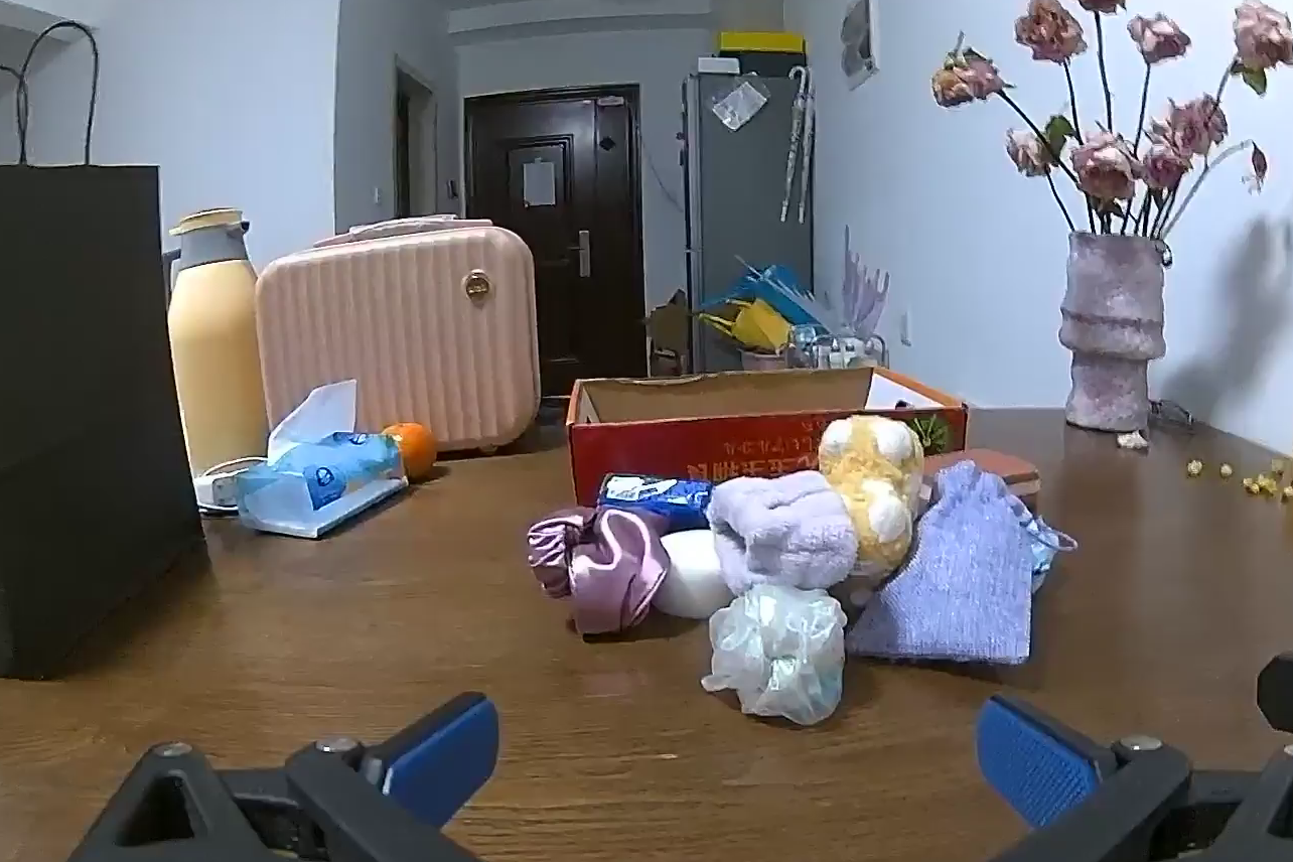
1. If I want a cropped picture showing the glossy mauve satin scrunchie without the woolly yellow plush, should I cut from the right or left side?
right
2. Interpolating halfway from the woolly yellow plush toward the glossy mauve satin scrunchie, is the new point to the left or right of where you started?
left
